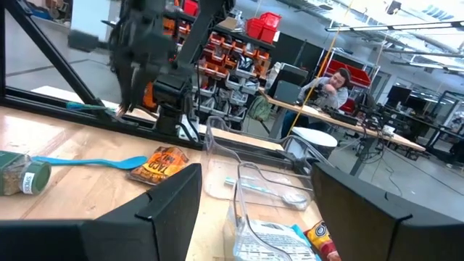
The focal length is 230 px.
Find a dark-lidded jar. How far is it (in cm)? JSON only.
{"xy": [25, 173], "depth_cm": 29.4}
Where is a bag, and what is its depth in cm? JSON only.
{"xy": [259, 108], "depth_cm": 366.2}
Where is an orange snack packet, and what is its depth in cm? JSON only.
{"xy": [168, 160], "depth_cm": 46.4}
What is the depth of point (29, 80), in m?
2.533
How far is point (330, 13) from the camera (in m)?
4.412
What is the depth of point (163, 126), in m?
0.566
